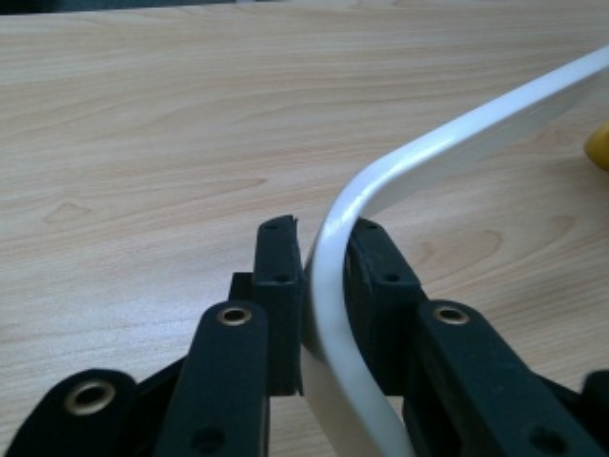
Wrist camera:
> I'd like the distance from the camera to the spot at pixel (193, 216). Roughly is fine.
Around 21 centimeters.
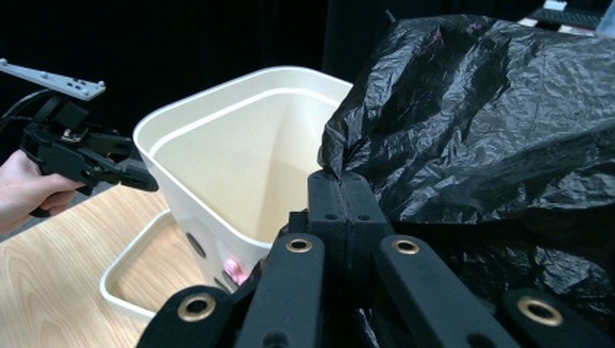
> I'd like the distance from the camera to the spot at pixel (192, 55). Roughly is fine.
Around 135 centimeters.
